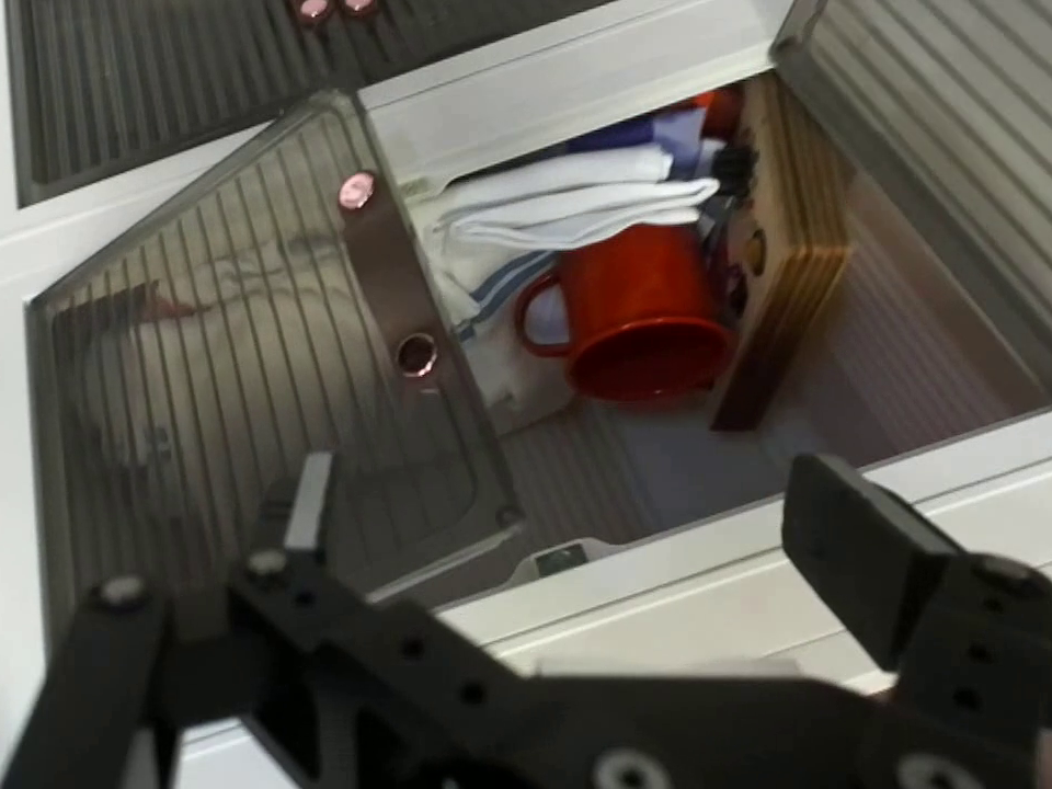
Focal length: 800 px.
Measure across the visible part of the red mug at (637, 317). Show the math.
Physical span ~ 11.2 cm
Edges: (535, 353), (709, 292)
Span in the image = sqrt((709 - 535)**2 + (353 - 292)**2) = 184 px
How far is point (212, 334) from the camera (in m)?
0.348
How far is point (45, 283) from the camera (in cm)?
40.5
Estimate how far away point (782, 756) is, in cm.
8.5
